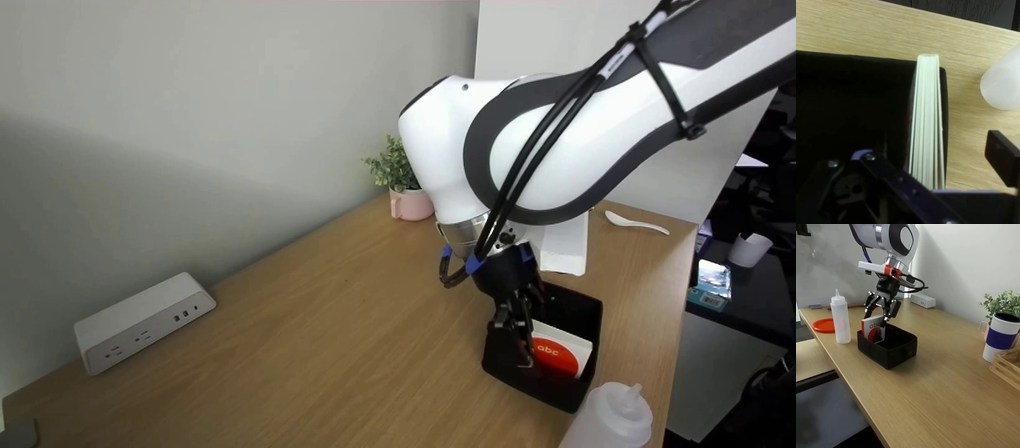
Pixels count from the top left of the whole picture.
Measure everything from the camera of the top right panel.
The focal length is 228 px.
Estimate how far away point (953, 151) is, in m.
0.251
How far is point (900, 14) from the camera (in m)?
0.274
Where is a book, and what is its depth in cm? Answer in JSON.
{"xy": [927, 124], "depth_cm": 14.2}
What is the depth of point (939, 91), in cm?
14.5
